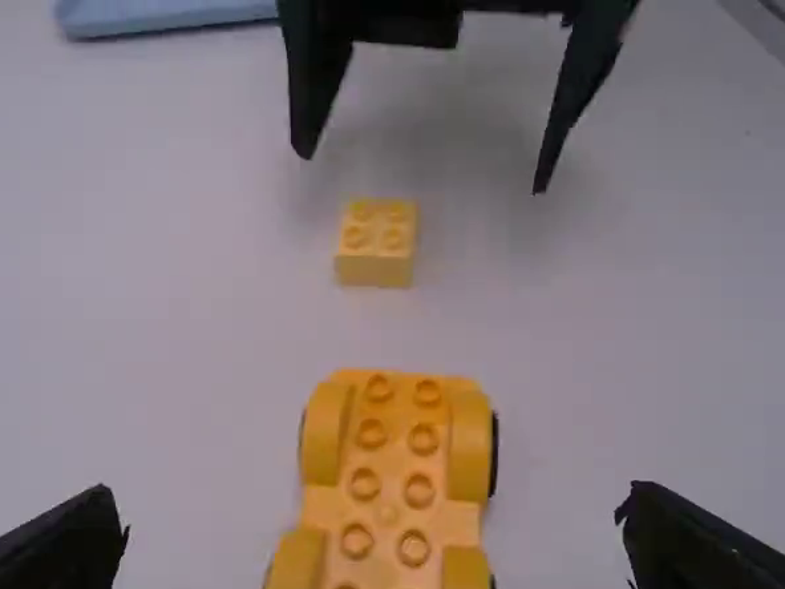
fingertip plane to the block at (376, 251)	13.4 centimeters.
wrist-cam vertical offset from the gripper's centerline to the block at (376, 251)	Up: 0.5 centimeters.
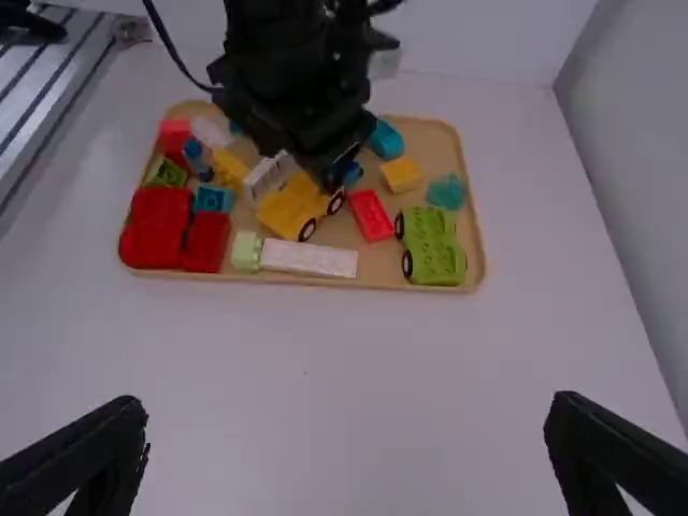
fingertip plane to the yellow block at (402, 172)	42.0 centimeters.
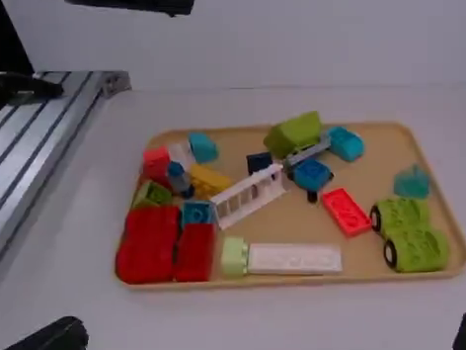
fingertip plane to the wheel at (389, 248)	27.1 centimeters.
